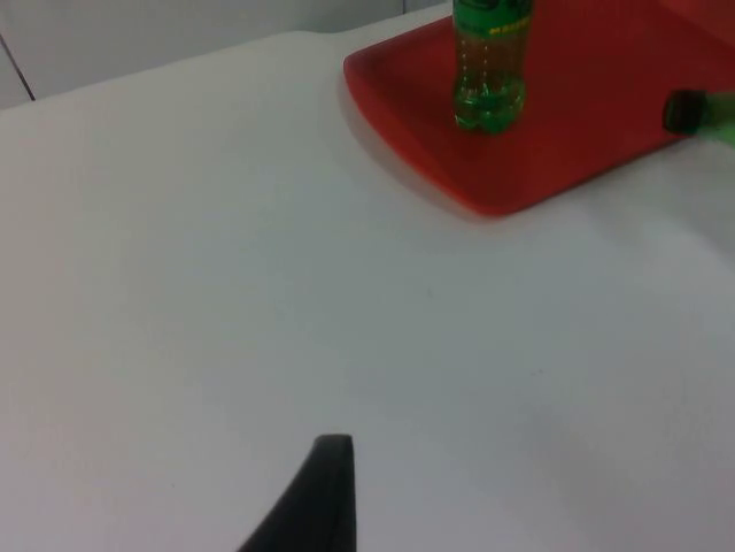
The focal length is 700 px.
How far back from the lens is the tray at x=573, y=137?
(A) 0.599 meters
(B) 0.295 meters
(A)
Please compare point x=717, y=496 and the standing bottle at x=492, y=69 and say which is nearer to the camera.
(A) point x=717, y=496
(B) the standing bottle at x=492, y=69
(A)
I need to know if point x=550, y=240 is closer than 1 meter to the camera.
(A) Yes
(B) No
(A)
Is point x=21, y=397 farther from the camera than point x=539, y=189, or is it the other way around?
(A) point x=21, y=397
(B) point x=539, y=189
(B)
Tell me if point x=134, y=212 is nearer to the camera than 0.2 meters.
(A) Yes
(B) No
(B)
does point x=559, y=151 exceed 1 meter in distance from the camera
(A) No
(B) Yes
(A)
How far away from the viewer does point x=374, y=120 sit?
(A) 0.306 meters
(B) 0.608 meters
(B)
